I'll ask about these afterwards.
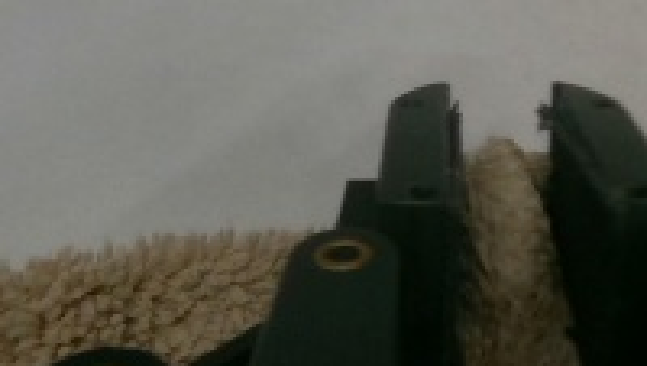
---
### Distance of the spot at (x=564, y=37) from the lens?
142 millimeters

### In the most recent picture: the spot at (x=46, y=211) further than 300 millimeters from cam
no

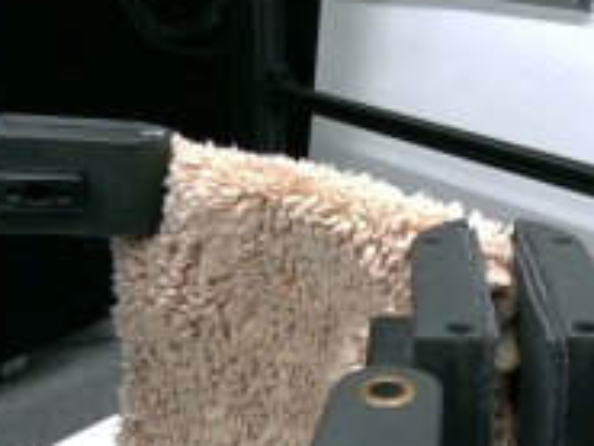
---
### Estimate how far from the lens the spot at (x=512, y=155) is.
1078 millimeters

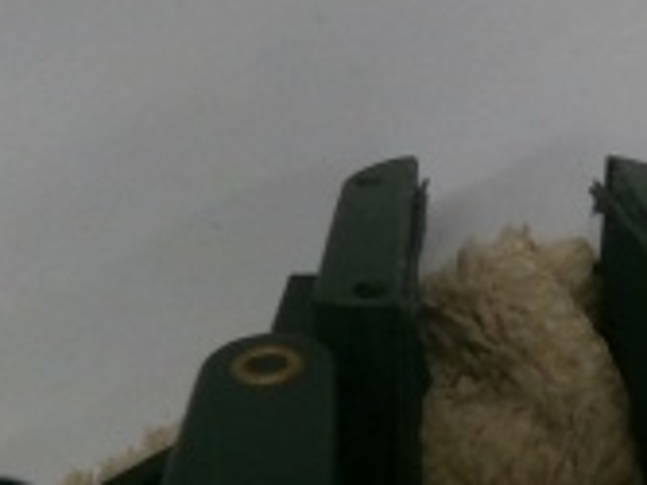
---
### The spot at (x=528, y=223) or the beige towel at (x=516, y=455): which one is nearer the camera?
the beige towel at (x=516, y=455)

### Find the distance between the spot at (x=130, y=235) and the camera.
122 millimeters

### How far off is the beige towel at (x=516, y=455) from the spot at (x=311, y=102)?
62 millimeters

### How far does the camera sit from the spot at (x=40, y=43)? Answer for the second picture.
1380 millimeters

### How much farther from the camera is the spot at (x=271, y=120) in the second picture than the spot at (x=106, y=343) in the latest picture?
1397 millimeters

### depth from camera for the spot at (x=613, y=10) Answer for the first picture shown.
144 millimeters

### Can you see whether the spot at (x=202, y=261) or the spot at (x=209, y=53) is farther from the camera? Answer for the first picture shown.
the spot at (x=209, y=53)

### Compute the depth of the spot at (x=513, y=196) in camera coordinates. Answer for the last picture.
117 millimeters

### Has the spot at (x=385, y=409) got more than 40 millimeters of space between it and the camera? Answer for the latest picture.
yes

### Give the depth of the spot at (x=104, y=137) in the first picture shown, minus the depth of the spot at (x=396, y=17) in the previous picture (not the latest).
-1412 millimeters

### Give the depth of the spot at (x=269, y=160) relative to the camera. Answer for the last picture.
123 millimeters

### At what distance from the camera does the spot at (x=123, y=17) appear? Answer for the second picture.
1461 millimeters

